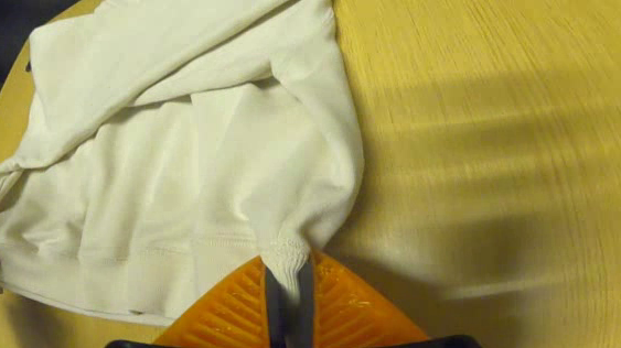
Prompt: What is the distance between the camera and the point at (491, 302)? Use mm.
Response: About 162 millimetres.

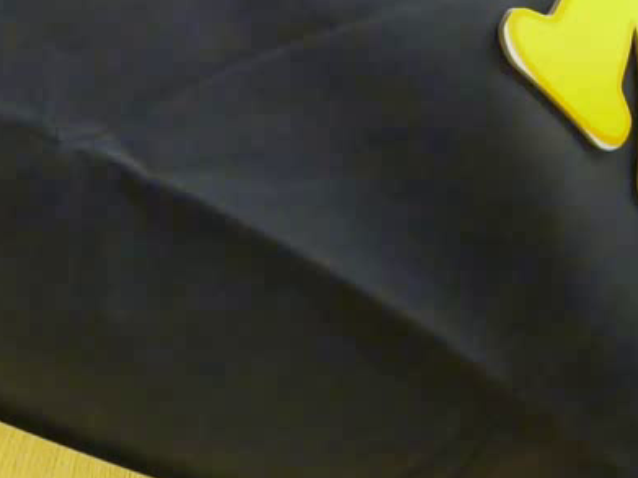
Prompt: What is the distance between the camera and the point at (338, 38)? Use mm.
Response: About 239 millimetres.

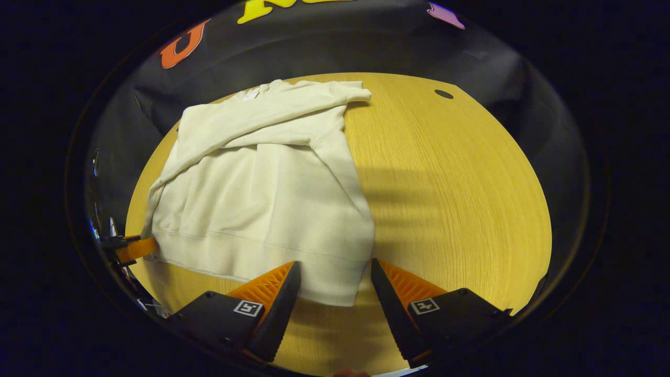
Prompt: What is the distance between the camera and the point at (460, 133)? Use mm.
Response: About 225 millimetres.

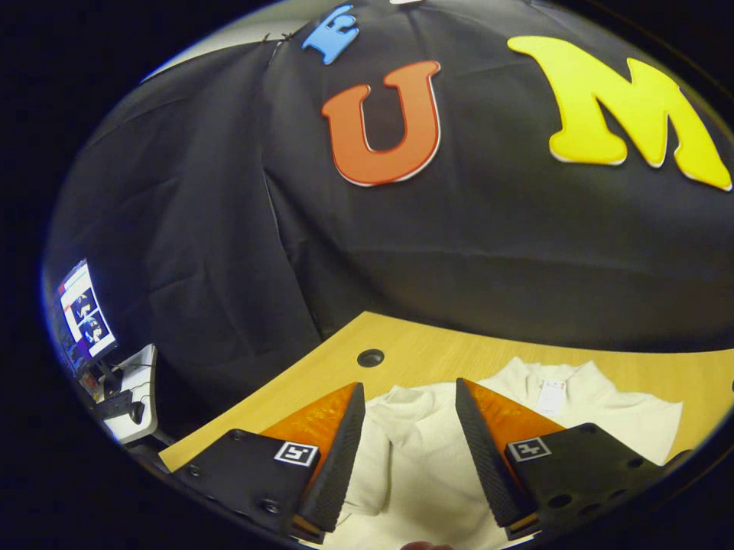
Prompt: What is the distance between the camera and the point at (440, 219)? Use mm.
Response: About 417 millimetres.

